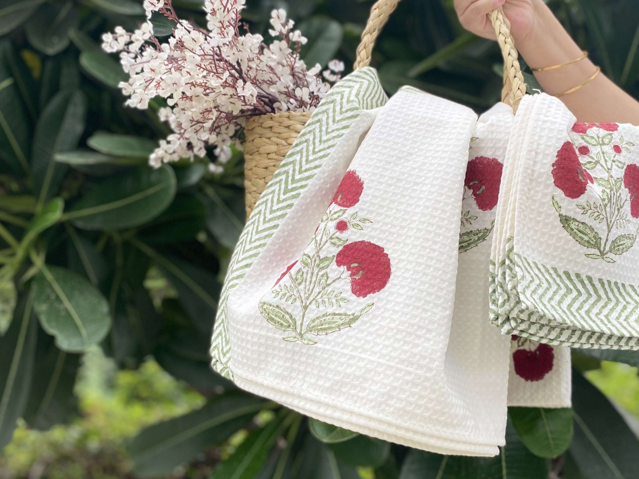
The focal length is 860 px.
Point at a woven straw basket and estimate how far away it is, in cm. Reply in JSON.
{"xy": [290, 124], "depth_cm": 92.1}
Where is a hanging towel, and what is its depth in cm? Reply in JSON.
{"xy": [361, 278], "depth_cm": 81.4}
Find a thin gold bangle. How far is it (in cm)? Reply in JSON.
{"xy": [559, 65], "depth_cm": 99.2}
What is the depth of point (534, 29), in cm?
97.2
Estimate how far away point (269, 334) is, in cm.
82.2
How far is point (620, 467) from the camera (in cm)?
129.2
